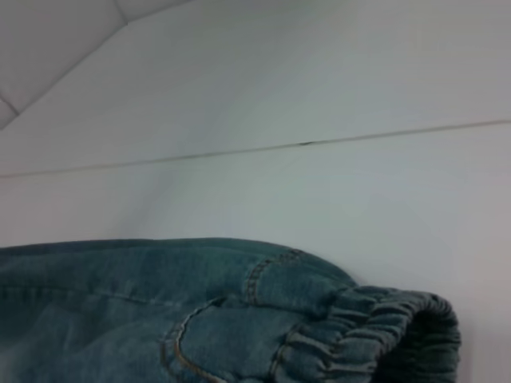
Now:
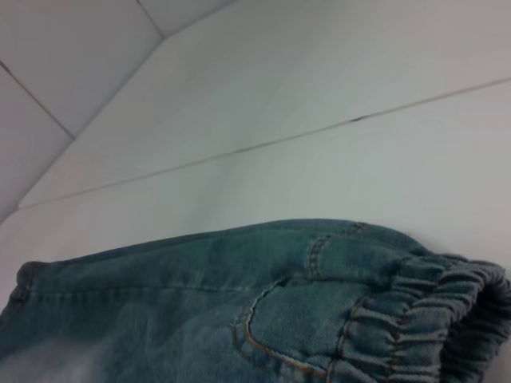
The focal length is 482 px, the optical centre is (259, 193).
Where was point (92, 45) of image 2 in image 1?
[48, 20]
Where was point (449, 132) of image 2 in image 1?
[390, 172]
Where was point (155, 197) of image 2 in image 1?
[92, 193]
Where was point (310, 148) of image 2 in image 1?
[257, 167]
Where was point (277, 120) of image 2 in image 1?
[228, 131]
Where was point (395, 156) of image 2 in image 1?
[336, 188]
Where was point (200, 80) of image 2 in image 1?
[157, 74]
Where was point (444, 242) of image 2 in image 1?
[370, 283]
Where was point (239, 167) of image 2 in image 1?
[183, 174]
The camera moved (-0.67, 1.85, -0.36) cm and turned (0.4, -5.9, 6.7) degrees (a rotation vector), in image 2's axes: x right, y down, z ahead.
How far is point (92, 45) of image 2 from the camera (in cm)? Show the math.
Same point in image 1: (48, 20)
Lens distortion: small
Without the rotation = (48, 20) rotated by (-0.4, 5.9, -6.7) degrees = (88, 52)
Disparity in y = 52 - 45 = 7 px, too small to triangulate
Estimated depth ≈ 104.6 cm
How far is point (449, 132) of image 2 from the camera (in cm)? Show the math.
Same point in image 1: (390, 172)
Lens distortion: small
Without the rotation = (390, 172) rotated by (-0.4, 5.9, -6.7) degrees = (442, 156)
Disparity in y = 156 - 132 = 24 px
Pixels from centre = 156 - 193 = -37 px
Depth = (focal length * move down - pixels from centre * move ahead) / disparity = (482 * 1.85 - (-37) * (-0.36)) / 24 = (891.7 - 13.32) / 24 = 878.38 / 24 = 36.6 cm
